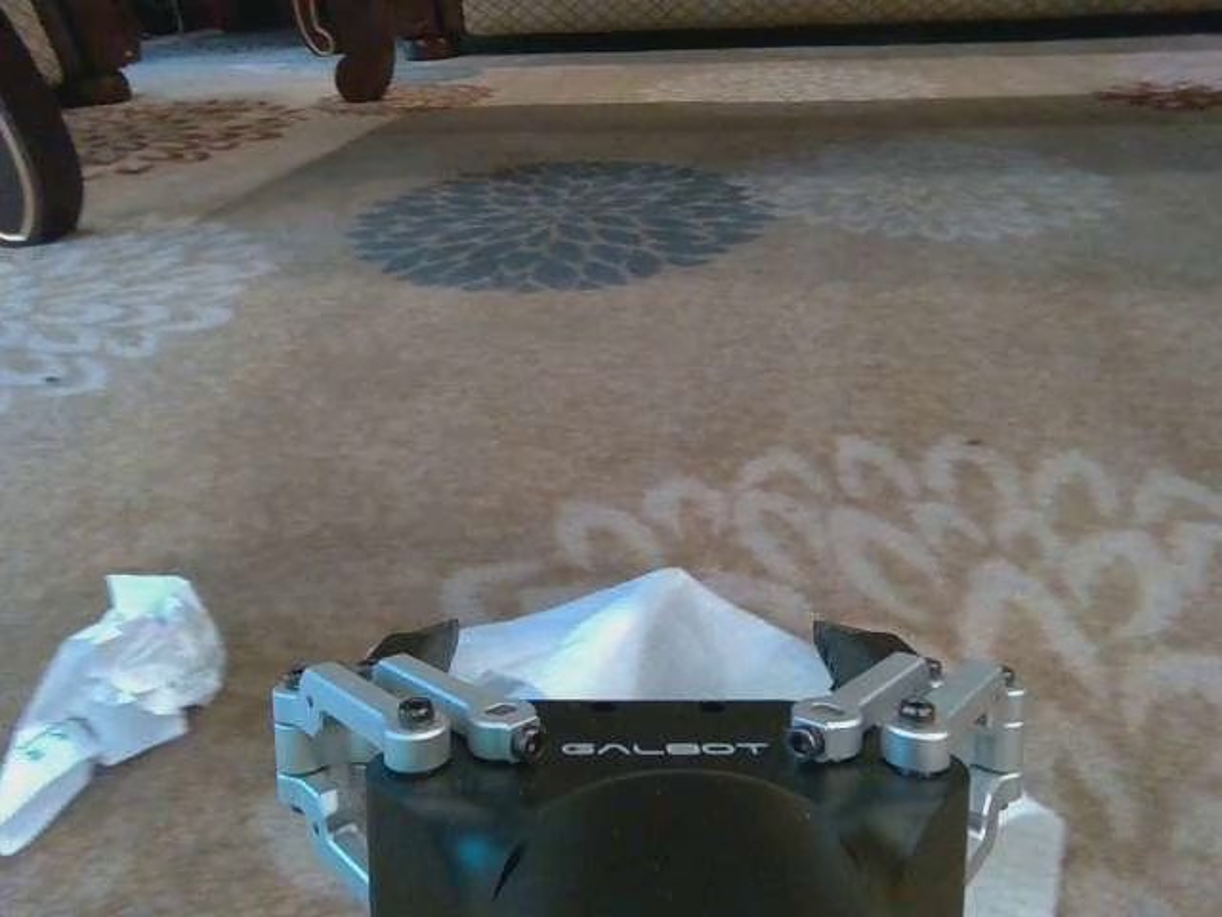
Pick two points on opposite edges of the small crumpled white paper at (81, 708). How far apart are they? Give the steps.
Actual size ≈ 4.0 cm
Endpoints: (40, 680), (142, 751)
Size in pixels = √((142 − 40)² + (751 − 680)²) = 124 px
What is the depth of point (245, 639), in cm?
27.0
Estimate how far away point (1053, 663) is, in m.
0.24
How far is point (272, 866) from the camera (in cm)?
20.0
